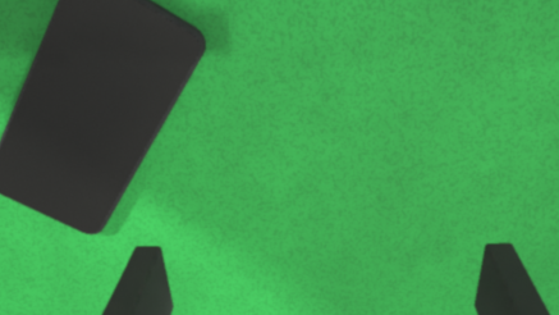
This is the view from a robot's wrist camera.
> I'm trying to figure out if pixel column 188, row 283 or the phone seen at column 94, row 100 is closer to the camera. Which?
Of pixel column 188, row 283 and the phone seen at column 94, row 100, the lower depth value goes to the phone seen at column 94, row 100.
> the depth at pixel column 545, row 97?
From the lens, pixel column 545, row 97 is about 24.3 centimeters away.
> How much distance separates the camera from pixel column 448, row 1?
The distance from the camera to pixel column 448, row 1 is 22.3 centimeters.
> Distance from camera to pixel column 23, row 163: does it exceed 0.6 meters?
No
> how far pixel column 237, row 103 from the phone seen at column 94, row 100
The 3D distance between pixel column 237, row 103 and the phone seen at column 94, row 100 comes to 7.1 centimeters.
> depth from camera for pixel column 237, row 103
Pixel column 237, row 103 appears at a camera distance of 25.4 centimeters.
